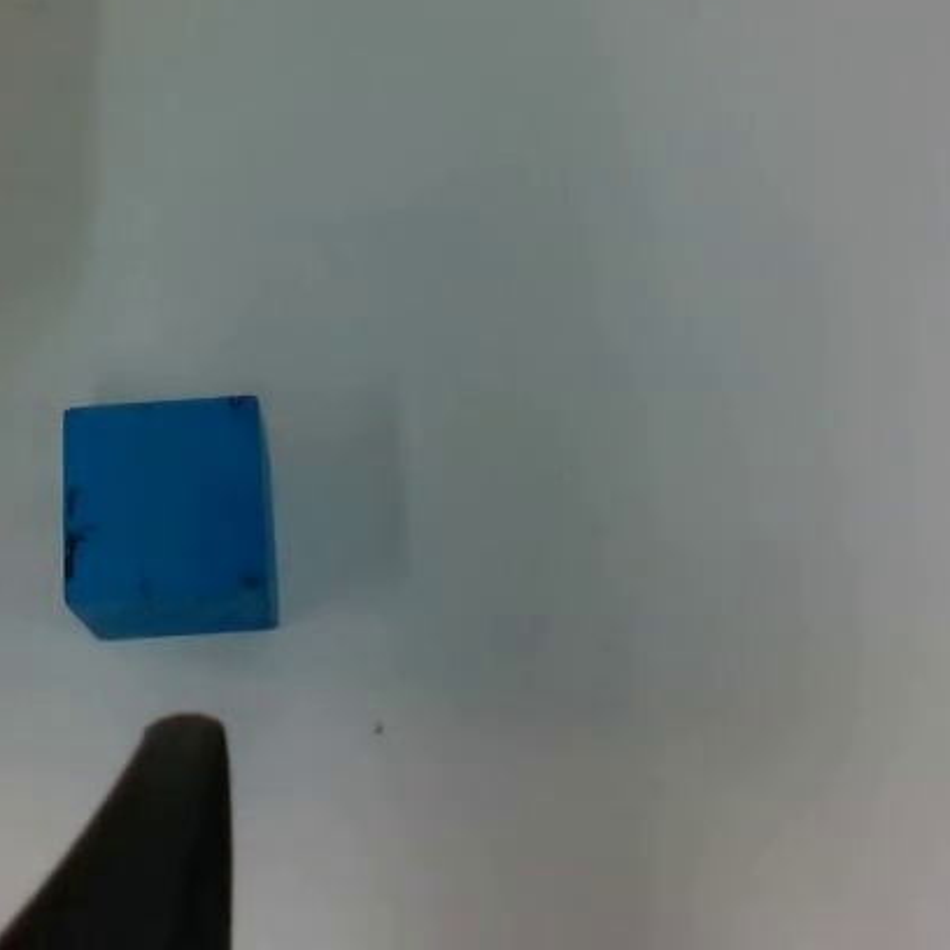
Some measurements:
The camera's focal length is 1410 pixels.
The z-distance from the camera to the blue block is 34.7 centimetres.
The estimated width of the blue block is 5.0 centimetres.
